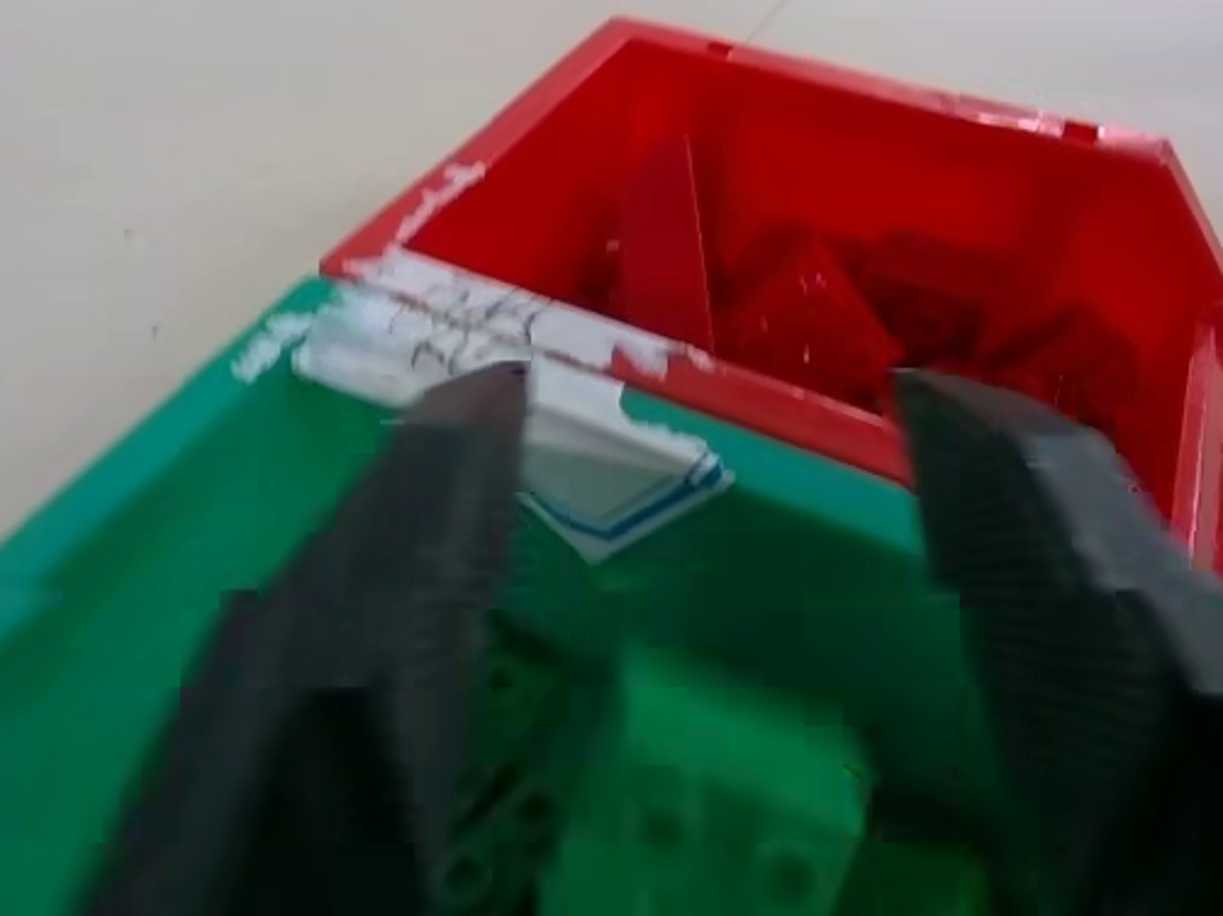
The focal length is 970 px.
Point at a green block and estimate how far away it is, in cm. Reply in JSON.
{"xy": [727, 792], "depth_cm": 14.1}
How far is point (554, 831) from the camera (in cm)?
16.2
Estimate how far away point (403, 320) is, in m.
0.174
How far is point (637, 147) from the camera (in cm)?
26.2
